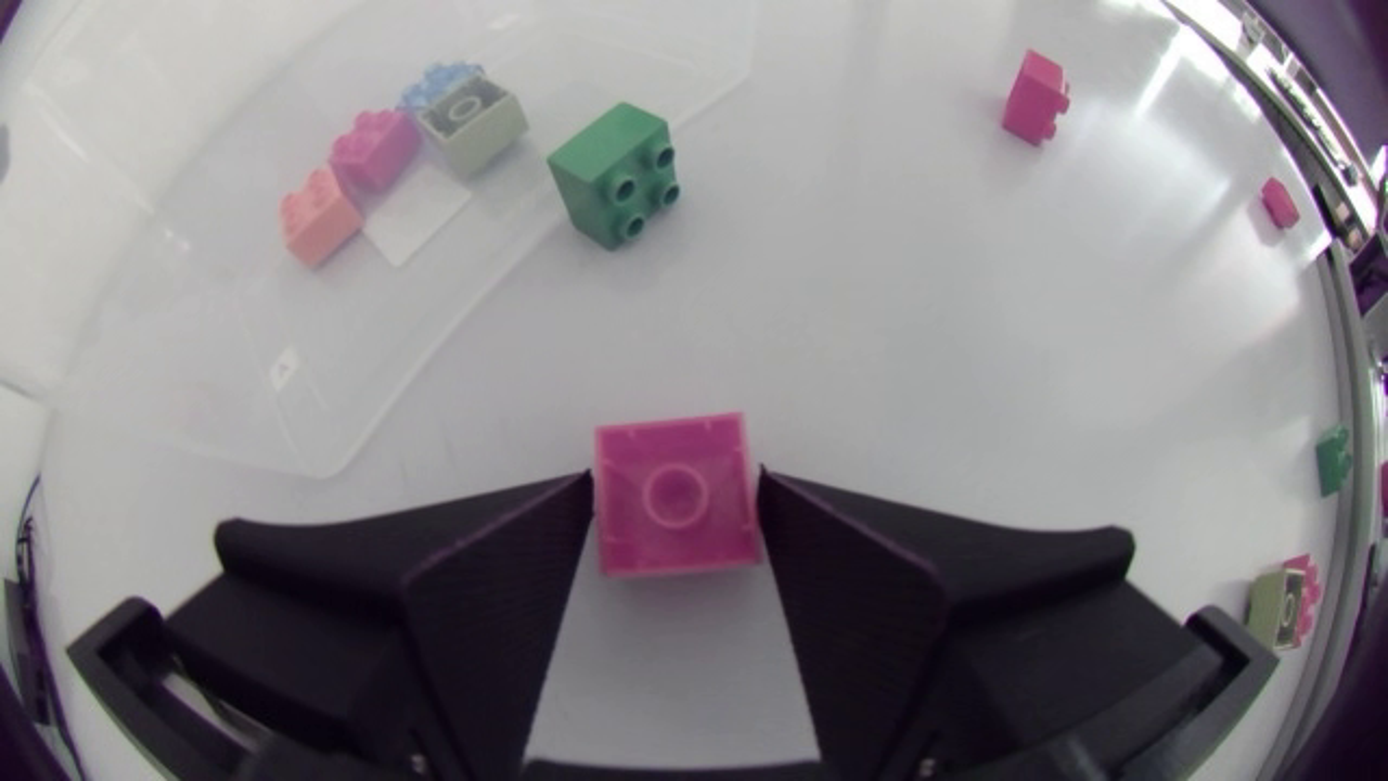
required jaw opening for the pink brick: 3.2 cm.
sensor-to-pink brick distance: 9.4 cm.
